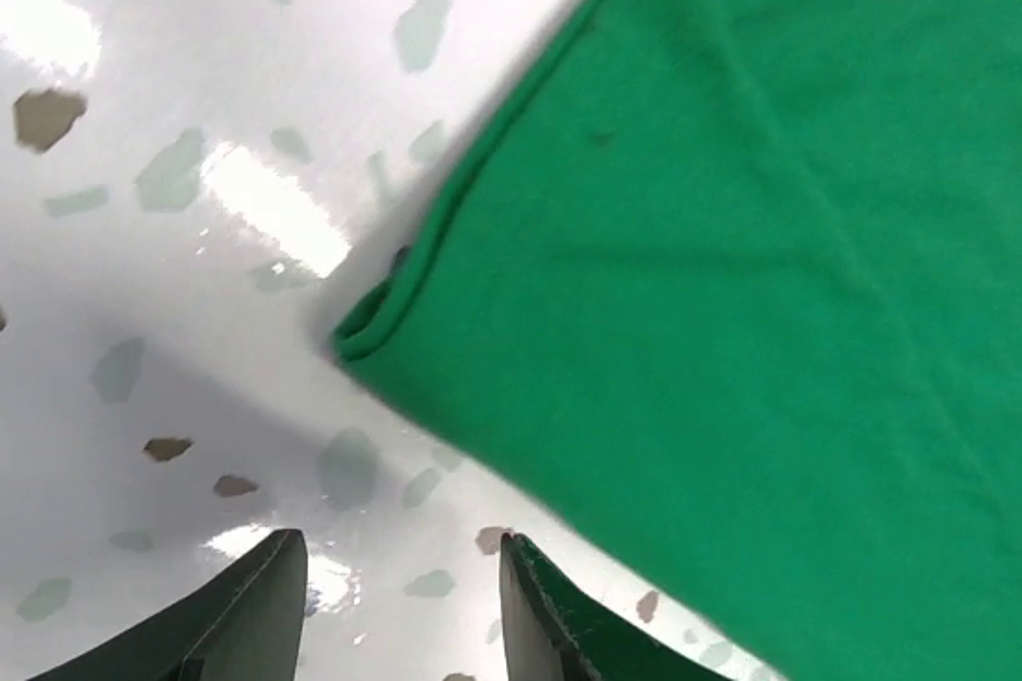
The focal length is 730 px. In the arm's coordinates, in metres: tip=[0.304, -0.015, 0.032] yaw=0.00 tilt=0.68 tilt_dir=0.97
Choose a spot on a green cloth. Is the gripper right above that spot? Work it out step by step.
Green cloth: at (707, 295)
Where the gripper would land: (361, 504)
Offset right in the image ≈ 0.097 m
Offset up in the image ≈ 0.045 m
Image right, in the arm's axes = (cos(yaw), sin(yaw)) = (cos(0.00), sin(0.00)) = (1.000, 0.000)
Image up, in the arm's axes = (-sin(yaw), cos(yaw)) = (0.000, 1.000)
Move = offset right × image right + offset up × image up = 0.097 × (1.000, 0.000) + 0.045 × (0.000, 1.000) = (0.097, 0.045) m
Goal = tip + move = (0.304, -0.015) + (0.097, 0.045) = (0.401, 0.030) m
Length of the move = √(0.097² + 0.045²) = 0.107 m
Lined up (within 0.02 m)? 0.107 ≥ 0.02, so no
